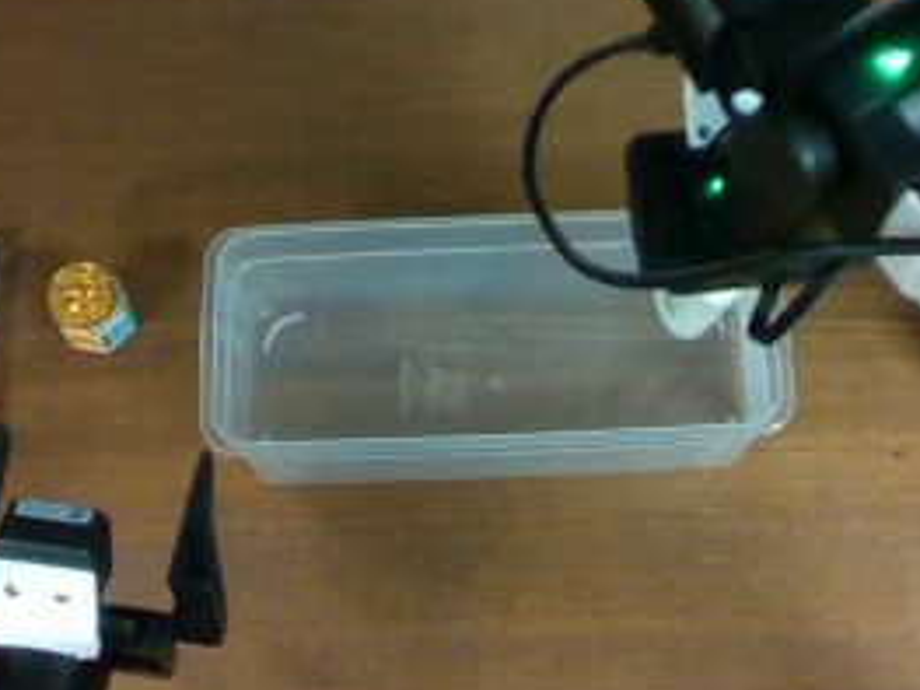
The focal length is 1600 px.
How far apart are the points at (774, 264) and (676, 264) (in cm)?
4.1
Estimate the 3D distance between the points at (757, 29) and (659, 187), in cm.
12.6
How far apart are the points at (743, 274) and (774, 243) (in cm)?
4.3
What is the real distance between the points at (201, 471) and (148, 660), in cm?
8.9
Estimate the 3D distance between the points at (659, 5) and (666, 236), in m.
0.11
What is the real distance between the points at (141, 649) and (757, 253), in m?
0.32
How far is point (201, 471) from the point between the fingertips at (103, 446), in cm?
5.2
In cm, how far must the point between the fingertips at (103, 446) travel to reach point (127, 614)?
8.0
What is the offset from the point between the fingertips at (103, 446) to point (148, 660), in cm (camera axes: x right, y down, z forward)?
3.3, 9.0, -5.0
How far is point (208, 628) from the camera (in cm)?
73.3
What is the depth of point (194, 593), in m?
0.71
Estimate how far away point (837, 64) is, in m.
0.48
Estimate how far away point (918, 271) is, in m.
0.49
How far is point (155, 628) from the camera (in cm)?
69.6
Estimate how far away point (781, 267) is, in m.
0.66
